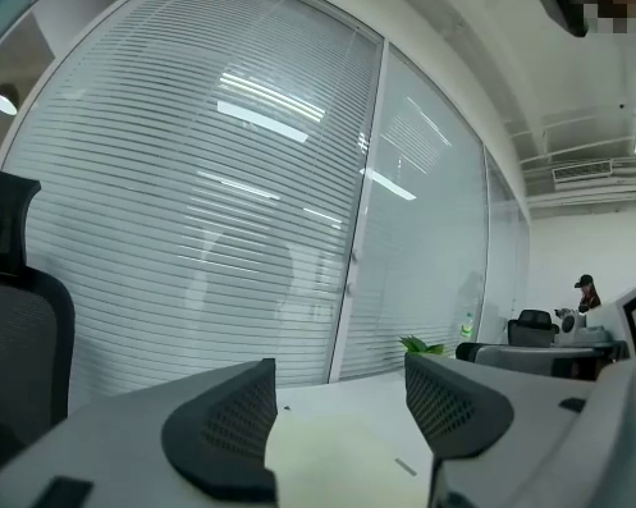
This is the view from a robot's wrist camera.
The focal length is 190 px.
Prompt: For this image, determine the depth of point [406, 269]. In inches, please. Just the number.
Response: 25.0

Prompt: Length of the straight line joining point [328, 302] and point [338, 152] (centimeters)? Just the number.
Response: 45.1

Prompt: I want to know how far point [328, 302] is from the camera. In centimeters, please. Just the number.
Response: 52.9

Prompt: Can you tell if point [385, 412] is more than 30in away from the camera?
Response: No.

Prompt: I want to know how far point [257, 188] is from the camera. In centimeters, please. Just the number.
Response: 45.6

